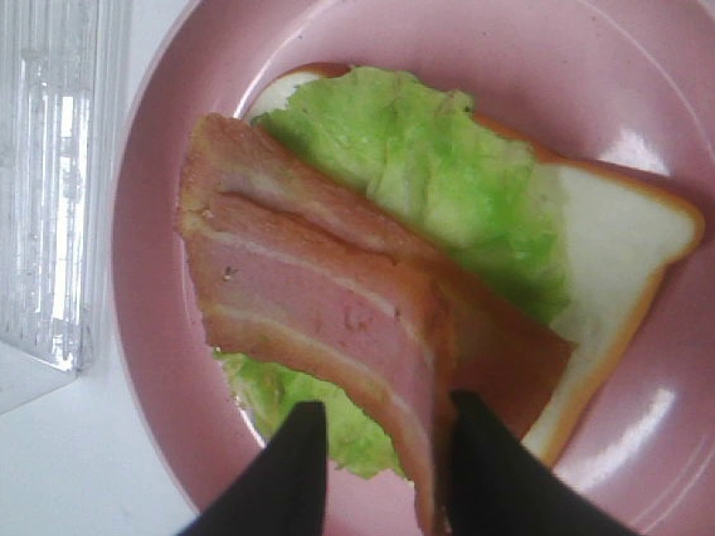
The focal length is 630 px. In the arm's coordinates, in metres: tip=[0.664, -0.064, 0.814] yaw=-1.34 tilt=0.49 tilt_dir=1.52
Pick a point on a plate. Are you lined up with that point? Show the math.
Plate: pixel (657, 88)
Where the gripper would land: (482, 336)
Error right in the picture ≈ 0.040 m
Error up in the picture ≈ 0.068 m
Picture right, in the arm's axes = (cos(yaw), sin(yaw)) = (cos(-1.34), sin(-1.34)) = (0.229, -0.973)
Picture up, in the arm's axes = (-sin(yaw), cos(yaw)) = (0.973, 0.229)
Move = error right · picture right + error up · picture up = 0.040 · (0.229, -0.973) + 0.068 · (0.973, 0.229) = (0.075, -0.023) m
New position = tip + move = (0.664, -0.064) + (0.075, -0.023) = (0.739, -0.087) m
Length of the move = √(0.075² + (-0.023)²) = 0.078 m
Lined up (within 0.02 m)? 0.078 ≥ 0.02, so no
